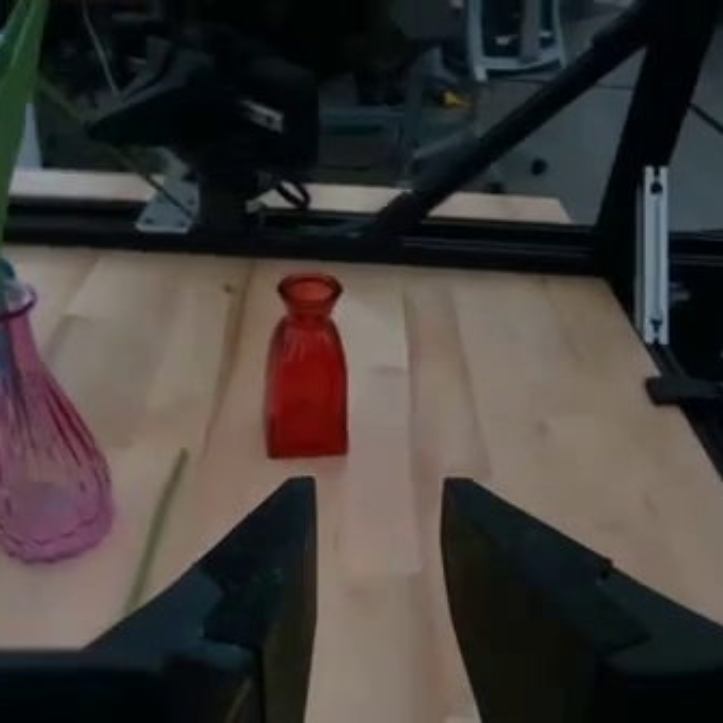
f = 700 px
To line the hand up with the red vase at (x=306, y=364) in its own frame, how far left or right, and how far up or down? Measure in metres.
Left by 0.021 meters and down by 0.069 meters.
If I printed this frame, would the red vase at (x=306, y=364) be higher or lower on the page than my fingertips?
Higher.
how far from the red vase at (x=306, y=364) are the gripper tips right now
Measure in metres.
0.307 meters.
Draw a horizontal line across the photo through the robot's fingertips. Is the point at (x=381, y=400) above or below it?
Above.
